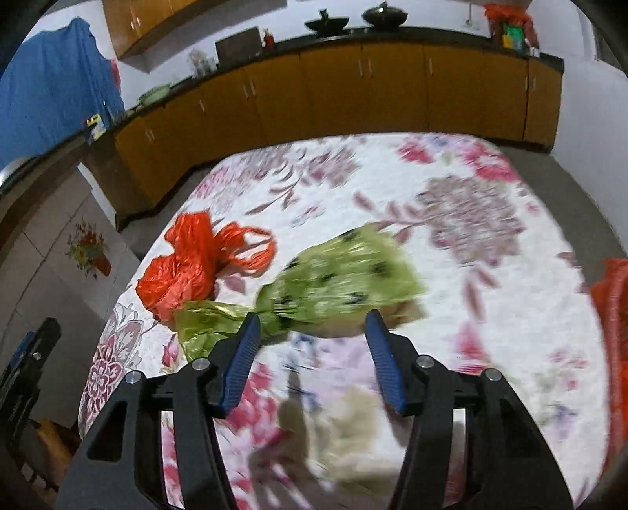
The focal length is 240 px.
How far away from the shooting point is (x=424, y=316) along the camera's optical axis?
163 millimetres

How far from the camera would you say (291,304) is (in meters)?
0.173

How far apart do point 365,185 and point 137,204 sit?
1860 mm

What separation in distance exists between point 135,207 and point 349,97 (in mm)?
1743

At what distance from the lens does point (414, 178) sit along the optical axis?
0.281 meters

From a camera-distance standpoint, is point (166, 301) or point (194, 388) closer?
point (194, 388)

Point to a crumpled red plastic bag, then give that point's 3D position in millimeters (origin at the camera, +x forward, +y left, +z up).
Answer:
(188,259), at (209, 119, -5)

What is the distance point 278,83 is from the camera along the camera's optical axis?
125.8 centimetres

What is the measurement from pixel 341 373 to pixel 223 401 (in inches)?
4.13

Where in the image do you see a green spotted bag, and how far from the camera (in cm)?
(337, 282), 17.3 cm

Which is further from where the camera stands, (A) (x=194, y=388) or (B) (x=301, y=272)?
(B) (x=301, y=272)

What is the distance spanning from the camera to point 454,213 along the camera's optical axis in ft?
0.741

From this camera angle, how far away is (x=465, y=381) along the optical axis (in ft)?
0.218

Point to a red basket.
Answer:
(613, 325)

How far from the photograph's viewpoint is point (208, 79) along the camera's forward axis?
124.3 cm

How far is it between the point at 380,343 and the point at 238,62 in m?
1.757

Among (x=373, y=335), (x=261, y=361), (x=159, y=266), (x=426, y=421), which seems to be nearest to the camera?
(x=426, y=421)

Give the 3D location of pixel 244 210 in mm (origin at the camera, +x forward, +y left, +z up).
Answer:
(310, 92, 59)

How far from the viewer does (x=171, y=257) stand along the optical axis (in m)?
0.215

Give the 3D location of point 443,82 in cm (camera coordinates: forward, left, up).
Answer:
(105.2, -80.8, 107.4)

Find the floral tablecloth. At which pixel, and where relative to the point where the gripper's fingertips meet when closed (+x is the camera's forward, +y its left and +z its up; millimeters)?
(490, 313), offset (18, -135, -9)
